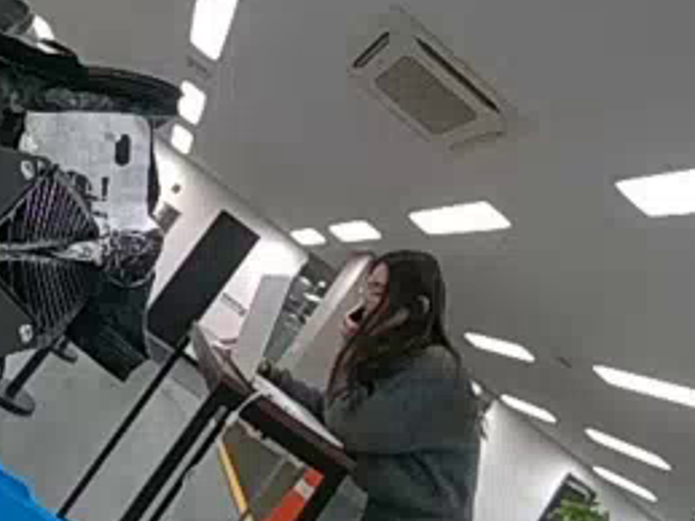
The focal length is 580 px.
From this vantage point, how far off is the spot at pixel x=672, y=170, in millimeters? It's about 2843 mm away.
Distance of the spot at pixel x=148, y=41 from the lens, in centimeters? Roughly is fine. Roughly 504 cm.
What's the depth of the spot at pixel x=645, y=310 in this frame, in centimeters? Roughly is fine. I'd say 416 cm.
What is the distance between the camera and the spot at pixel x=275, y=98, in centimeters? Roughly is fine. 458 cm or so.
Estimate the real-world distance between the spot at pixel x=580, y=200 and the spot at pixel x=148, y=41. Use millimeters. My estimate is 3838 mm.
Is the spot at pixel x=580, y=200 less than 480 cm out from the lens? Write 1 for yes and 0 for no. 1
